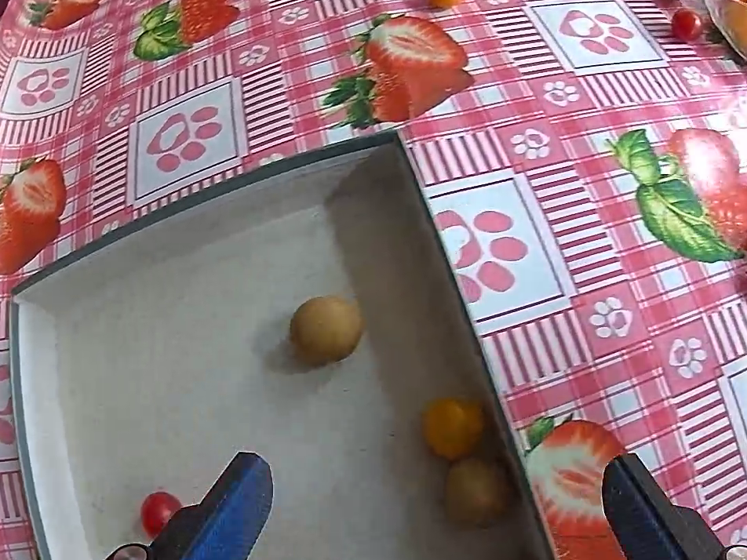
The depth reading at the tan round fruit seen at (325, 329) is 17.4 cm.
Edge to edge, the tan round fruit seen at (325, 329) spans 2.8 cm.
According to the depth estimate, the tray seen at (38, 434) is 16.9 cm from the camera.
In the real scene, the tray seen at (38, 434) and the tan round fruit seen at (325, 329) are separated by 15.7 cm, point to point.
